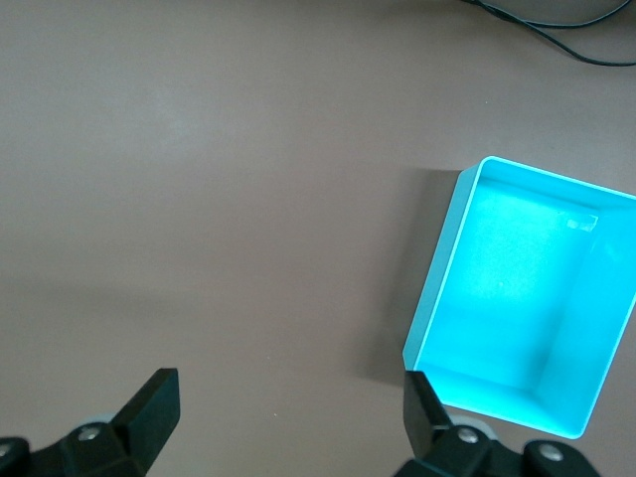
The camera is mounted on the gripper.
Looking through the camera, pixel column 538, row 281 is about 57.7 centimetres away.
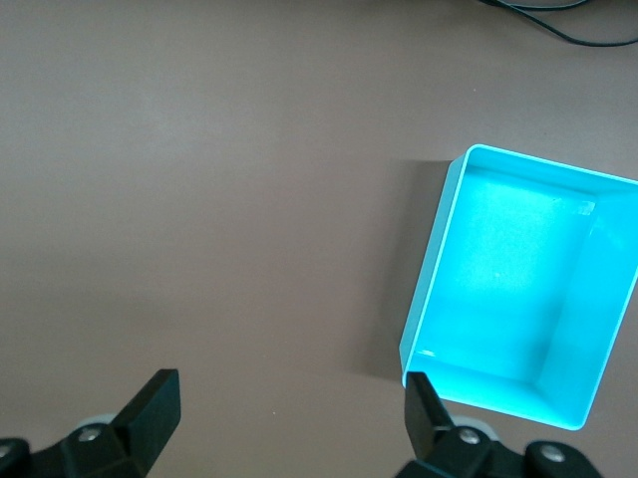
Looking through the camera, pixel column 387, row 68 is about 54.7 centimetres away.
